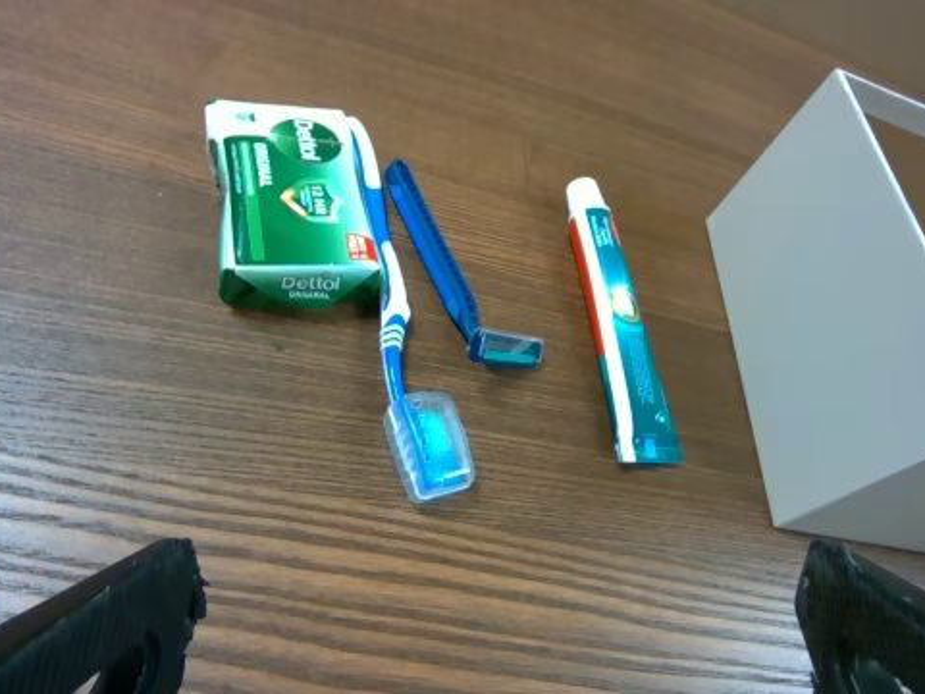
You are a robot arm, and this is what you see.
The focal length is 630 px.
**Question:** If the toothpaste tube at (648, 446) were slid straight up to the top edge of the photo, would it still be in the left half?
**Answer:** no

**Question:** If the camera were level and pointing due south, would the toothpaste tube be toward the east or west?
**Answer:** west

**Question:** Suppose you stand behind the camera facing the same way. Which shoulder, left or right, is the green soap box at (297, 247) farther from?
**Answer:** right

